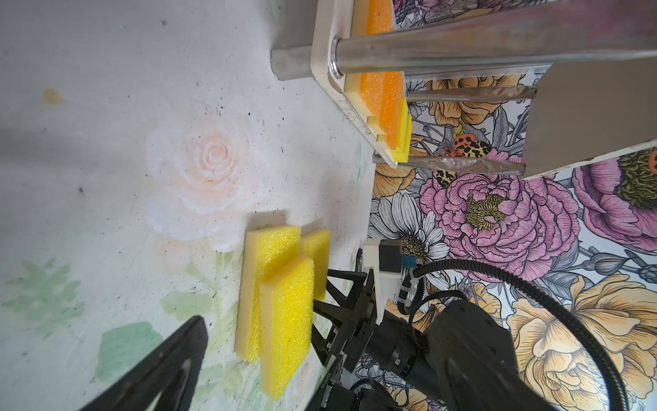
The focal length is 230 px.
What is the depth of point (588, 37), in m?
0.128
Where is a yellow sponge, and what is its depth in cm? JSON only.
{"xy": [286, 290], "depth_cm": 21.3}
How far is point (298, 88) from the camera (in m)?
0.268
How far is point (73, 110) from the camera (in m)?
0.105
